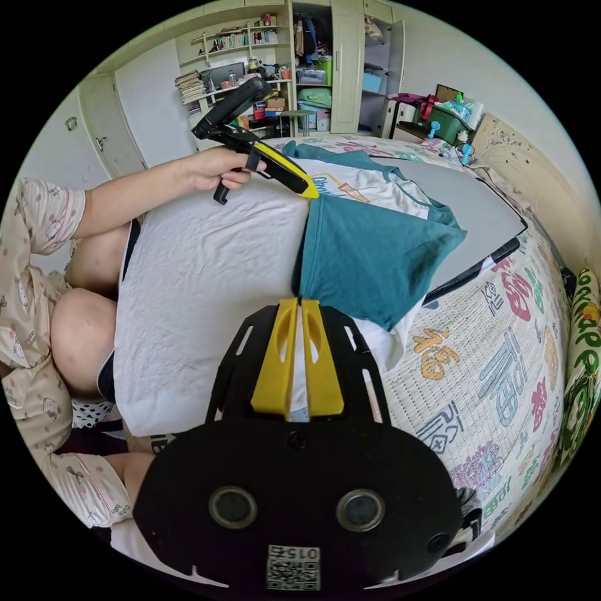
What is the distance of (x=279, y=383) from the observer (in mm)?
68

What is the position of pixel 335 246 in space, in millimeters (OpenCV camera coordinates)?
(43, -76, 218)

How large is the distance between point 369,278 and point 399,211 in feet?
0.572

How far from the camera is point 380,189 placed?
0.303m

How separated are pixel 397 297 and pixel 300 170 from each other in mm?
228

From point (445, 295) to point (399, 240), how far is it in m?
0.107

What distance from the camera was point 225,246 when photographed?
0.772 feet

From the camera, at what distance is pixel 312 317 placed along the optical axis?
10.4 cm

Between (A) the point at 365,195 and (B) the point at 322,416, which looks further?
(A) the point at 365,195

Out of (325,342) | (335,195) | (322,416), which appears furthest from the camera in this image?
(335,195)

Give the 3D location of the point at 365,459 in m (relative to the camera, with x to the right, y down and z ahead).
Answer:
(0.018, 0.044, 0.038)

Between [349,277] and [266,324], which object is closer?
[266,324]

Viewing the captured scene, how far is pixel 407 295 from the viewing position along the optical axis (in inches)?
7.45

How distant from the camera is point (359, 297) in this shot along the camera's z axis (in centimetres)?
18.9

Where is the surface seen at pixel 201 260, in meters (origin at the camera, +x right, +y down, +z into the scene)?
(-0.143, -0.065, 0.227)

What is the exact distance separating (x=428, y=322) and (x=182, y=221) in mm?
450

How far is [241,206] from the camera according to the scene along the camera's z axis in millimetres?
281

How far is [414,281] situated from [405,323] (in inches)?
2.30

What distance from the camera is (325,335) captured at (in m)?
0.090

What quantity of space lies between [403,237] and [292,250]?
0.552ft

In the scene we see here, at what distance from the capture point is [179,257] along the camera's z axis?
0.234 m

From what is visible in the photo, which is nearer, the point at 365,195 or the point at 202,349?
the point at 202,349

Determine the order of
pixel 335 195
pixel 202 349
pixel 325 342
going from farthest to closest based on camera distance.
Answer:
pixel 335 195, pixel 202 349, pixel 325 342
